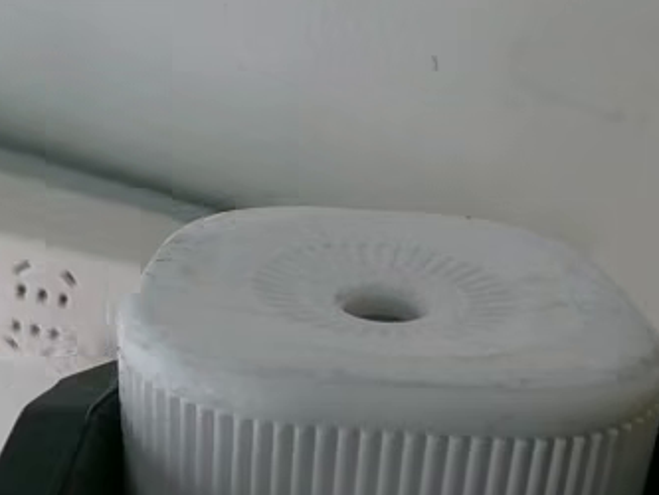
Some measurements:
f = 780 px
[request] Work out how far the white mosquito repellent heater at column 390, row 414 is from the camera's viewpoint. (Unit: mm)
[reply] about 65 mm
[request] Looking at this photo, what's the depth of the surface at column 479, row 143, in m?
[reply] about 0.224 m
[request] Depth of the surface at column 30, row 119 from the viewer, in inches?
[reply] about 8.8 in
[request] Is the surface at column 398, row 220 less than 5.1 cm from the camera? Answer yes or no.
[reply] no
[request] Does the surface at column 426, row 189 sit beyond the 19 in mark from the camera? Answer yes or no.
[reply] no
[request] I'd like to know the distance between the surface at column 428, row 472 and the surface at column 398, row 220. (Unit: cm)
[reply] about 5.2 cm
